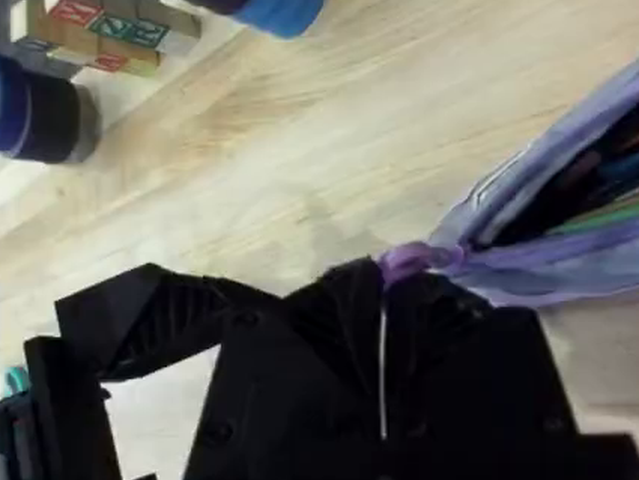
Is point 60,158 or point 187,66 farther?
point 60,158

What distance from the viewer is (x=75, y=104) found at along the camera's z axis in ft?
2.01

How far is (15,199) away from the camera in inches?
31.03

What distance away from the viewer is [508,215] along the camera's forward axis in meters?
0.23

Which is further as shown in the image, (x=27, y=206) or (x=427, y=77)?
(x=27, y=206)

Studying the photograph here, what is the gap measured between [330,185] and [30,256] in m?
0.52

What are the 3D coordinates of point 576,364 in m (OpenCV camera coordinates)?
(0.135, 0.066, 0.278)

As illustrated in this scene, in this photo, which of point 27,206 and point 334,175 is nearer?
point 334,175

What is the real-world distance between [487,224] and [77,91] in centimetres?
54.7

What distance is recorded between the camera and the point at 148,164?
56.6 centimetres

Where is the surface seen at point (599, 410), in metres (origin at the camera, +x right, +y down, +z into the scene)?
(0.143, 0.088, 0.270)

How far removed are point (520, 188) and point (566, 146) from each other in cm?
2.5

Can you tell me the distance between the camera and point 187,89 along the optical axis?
52.2 cm

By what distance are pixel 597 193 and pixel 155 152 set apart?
43.0 cm

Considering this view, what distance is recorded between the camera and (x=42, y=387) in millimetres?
247

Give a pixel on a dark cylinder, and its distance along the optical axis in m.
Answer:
(26, 106), 0.575 m

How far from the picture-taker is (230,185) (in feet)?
1.56

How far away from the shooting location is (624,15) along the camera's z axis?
0.26 metres
